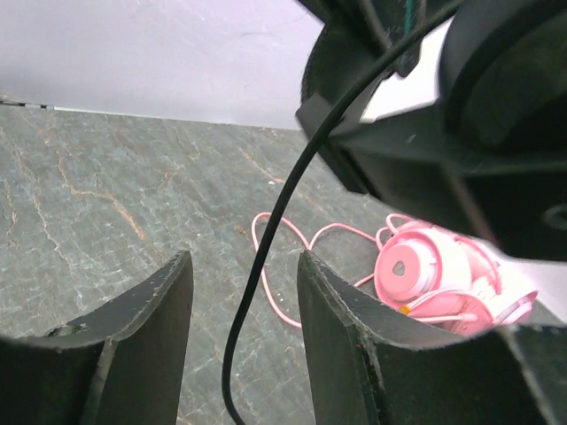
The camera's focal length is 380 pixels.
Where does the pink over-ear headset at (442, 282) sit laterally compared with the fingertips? Best guess: 19.1 centimetres right.
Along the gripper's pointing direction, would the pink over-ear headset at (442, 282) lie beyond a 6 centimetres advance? Yes.
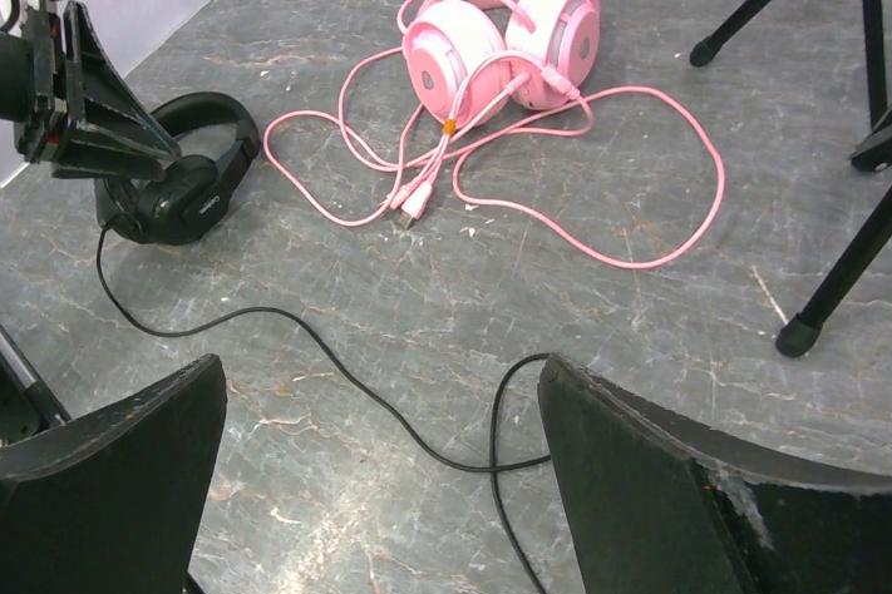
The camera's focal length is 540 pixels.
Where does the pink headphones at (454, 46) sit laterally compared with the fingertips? Best guess: 5.3 centimetres right.
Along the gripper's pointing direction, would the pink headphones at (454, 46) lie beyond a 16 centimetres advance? Yes.
